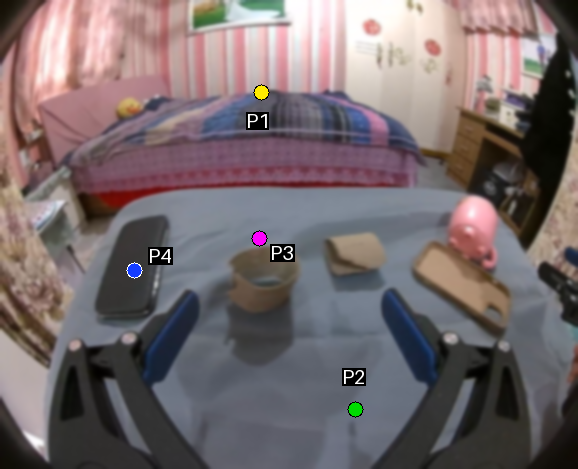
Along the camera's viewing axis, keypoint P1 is 239.2 centimeters out.
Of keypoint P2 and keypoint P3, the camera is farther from keypoint P3.
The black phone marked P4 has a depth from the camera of 20.2 centimeters.
